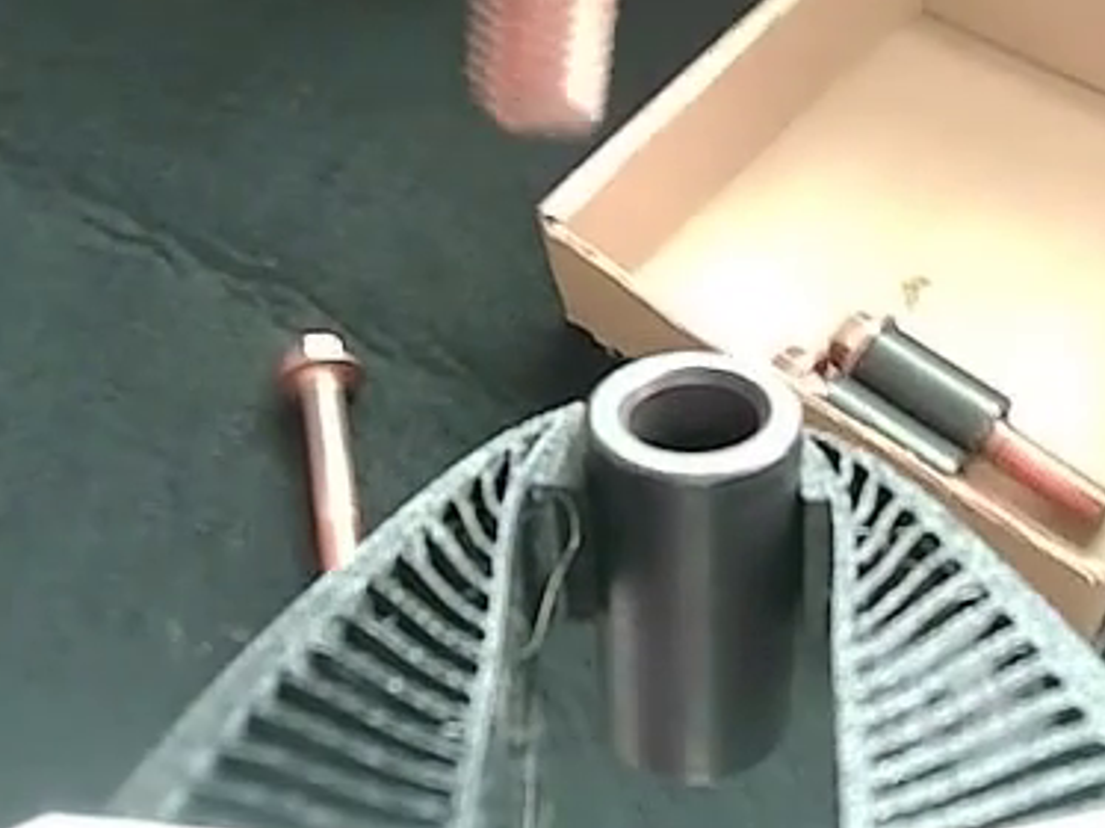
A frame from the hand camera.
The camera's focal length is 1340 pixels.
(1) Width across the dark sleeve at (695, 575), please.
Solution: 0.7 inches
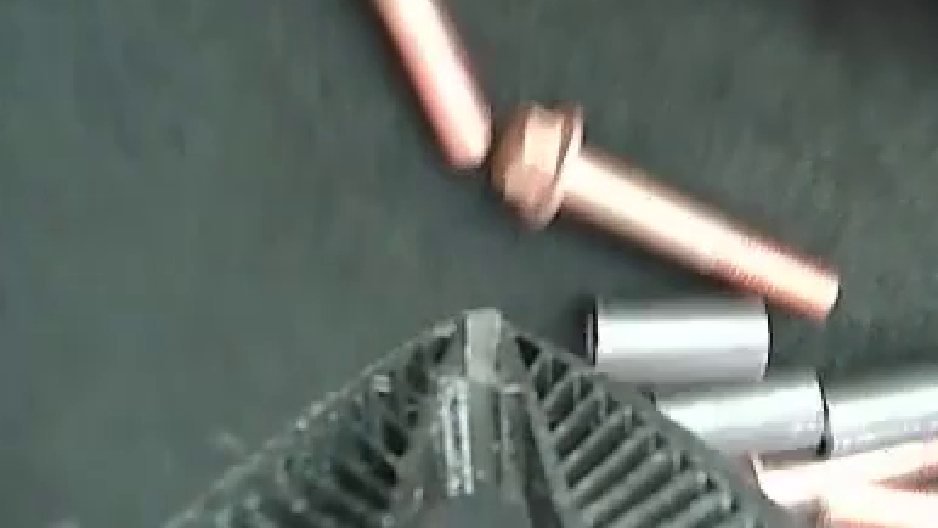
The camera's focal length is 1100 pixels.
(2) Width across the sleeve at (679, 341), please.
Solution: 0.6 inches
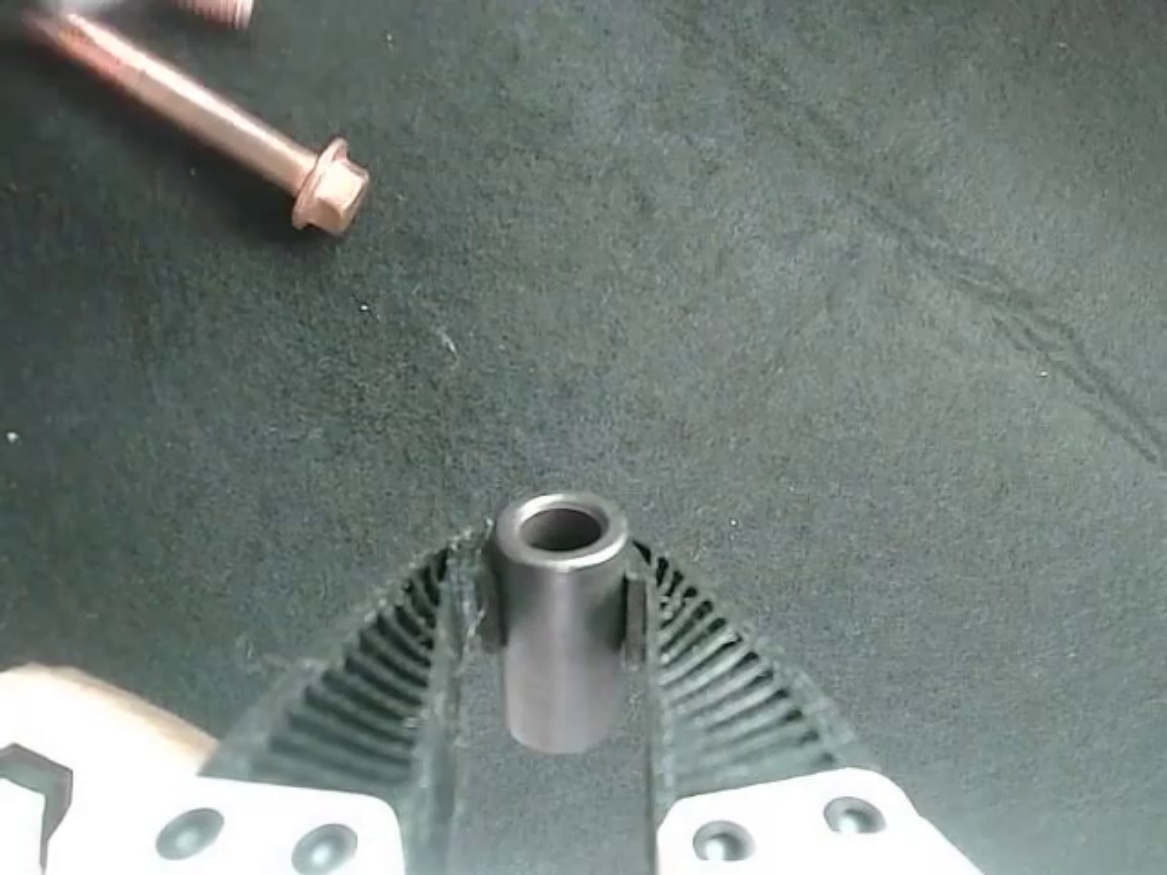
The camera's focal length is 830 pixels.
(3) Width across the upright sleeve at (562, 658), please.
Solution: 0.7 inches
